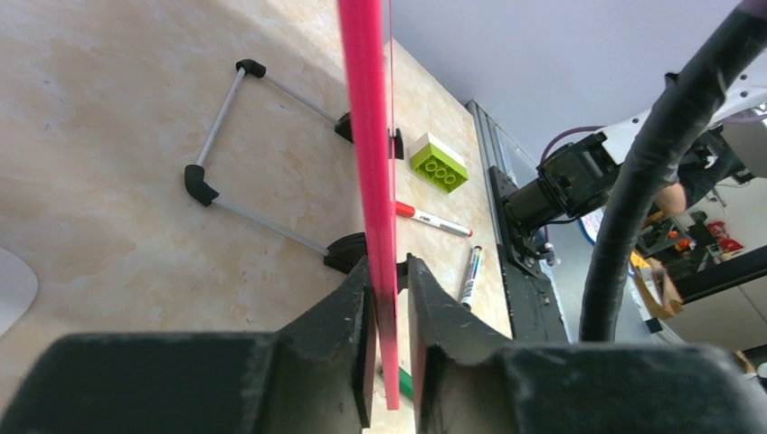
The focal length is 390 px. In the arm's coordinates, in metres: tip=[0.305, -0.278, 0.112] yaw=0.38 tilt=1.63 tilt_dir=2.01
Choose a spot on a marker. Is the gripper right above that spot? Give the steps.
Marker: at (406, 212)
Spot straight below the gripper: (267, 358)
Offset right in the image ≈ 0.098 m
Offset up in the image ≈ 0.171 m
Image right, in the arm's axes = (cos(yaw), sin(yaw)) = (cos(0.38), sin(0.38)) = (0.929, 0.371)
Image up, in the arm's axes = (-sin(yaw), cos(yaw)) = (-0.371, 0.929)
Move = offset right × image right + offset up × image up = 0.098 × (0.929, 0.371) + 0.171 × (-0.371, 0.929) = (0.028, 0.195) m
New position = tip + move = (0.305, -0.278) + (0.028, 0.195) = (0.333, -0.083) m
Length of the move = √(0.028² + 0.195²) = 0.197 m
Lined up (within 0.02 m)? 0.197 ≥ 0.02, so no
